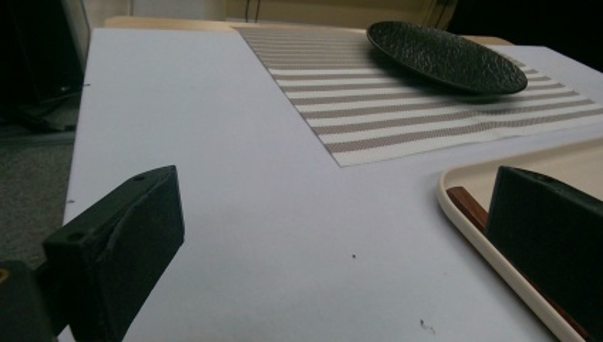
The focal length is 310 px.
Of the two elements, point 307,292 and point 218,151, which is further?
point 218,151

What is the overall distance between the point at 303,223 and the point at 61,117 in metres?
1.303

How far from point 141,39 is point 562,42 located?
4.177 ft

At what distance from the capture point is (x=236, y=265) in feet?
0.509

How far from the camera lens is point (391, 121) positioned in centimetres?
28.7

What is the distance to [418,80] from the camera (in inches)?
14.74

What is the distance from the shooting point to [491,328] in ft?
0.504

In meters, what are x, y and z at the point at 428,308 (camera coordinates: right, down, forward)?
(0.065, 0.070, 0.156)

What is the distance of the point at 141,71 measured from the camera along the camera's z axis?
27.4cm

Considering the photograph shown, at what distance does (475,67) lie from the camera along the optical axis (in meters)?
0.420

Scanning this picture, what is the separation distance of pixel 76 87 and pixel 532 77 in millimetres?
1399

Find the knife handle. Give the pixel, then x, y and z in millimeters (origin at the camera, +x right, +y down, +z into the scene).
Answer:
[467, 204], at (107, 21, 198)

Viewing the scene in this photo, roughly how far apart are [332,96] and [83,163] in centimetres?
21.2

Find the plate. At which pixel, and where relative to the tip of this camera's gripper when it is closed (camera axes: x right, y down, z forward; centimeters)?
(445,46), offset (20.2, -18.6, 34.0)

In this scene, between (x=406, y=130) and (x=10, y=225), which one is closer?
(x=406, y=130)

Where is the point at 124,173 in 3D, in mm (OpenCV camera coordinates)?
(-108, 1, 186)

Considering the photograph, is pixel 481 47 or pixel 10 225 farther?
pixel 10 225

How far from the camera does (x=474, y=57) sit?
439 millimetres

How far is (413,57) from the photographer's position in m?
0.400
